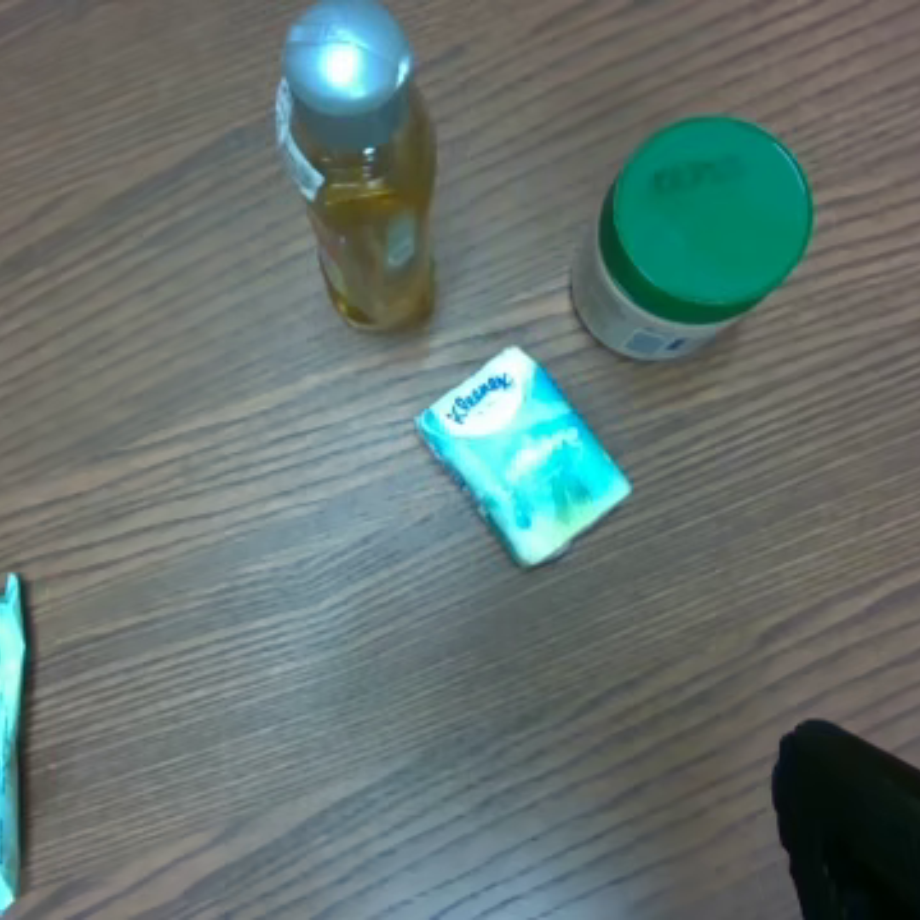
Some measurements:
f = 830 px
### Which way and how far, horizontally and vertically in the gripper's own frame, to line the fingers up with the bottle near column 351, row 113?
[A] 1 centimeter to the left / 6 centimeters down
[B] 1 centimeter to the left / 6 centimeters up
B

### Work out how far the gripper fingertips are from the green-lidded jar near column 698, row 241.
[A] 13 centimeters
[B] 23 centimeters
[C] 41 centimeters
B

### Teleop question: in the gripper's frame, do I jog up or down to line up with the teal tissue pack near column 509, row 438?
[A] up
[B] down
B

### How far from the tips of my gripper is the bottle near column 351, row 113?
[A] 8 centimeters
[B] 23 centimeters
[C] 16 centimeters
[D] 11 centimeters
C

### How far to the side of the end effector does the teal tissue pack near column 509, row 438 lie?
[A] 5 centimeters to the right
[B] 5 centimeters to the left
A

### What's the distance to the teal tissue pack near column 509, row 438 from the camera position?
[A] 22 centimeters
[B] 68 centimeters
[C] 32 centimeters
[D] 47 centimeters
C

